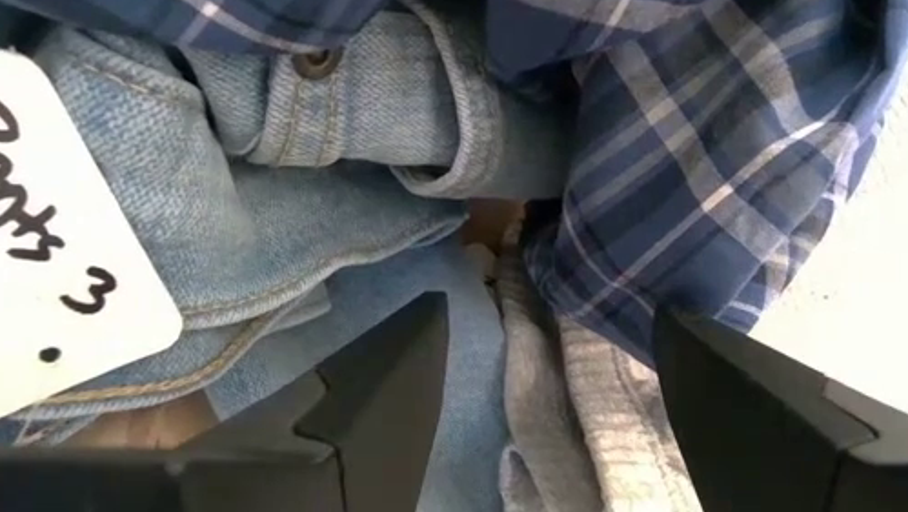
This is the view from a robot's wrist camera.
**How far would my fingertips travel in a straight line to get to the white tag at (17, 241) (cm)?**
8 cm

